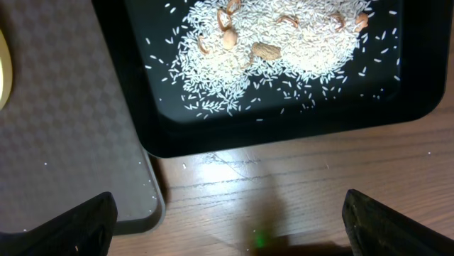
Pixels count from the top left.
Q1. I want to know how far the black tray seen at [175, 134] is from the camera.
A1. 0.262 m.

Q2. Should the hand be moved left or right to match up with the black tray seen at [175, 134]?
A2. Left.

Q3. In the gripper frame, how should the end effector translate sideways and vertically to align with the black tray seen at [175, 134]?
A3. 0.057 m to the left, 0.045 m down.

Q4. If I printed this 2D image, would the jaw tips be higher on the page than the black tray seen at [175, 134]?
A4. No.

